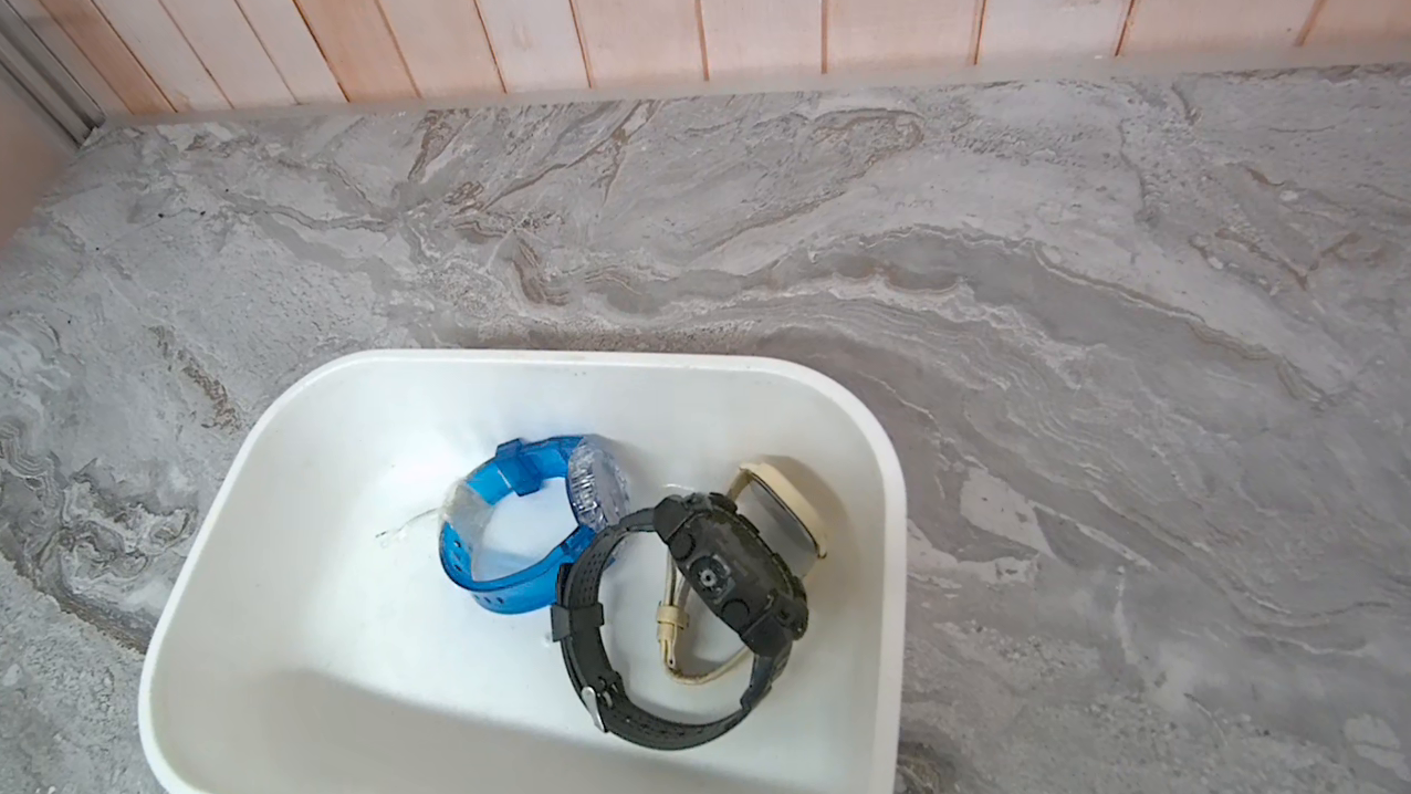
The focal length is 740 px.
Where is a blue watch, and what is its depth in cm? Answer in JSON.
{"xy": [518, 469], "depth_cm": 30.8}
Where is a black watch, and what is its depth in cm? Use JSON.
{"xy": [745, 584], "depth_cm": 22.1}
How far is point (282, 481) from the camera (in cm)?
30.4
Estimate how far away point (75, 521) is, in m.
0.409
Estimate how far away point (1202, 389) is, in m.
0.268
